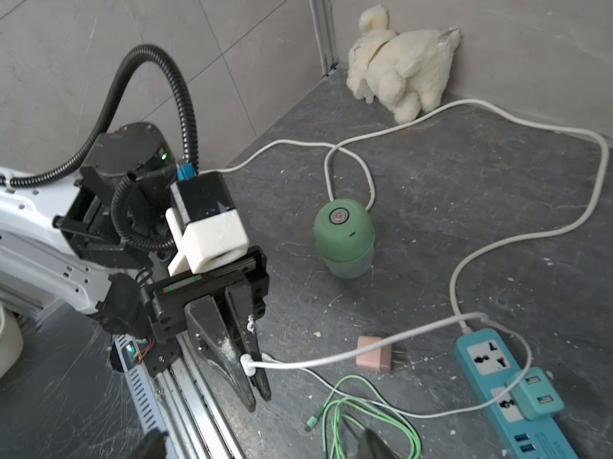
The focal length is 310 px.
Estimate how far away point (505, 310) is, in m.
0.42
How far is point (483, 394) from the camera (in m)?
0.36
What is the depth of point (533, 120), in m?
0.54
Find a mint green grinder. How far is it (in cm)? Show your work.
Pixel: (344, 230)
Edge pixels: (337, 199), (352, 277)
Size in the image = sqrt((352 - 337)^2 + (277 - 199)^2) = 79 px
Real size: about 12.0 cm
Depth = focal length * real size / size in the image = 310 * 12.0 / 79 = 47.1 cm
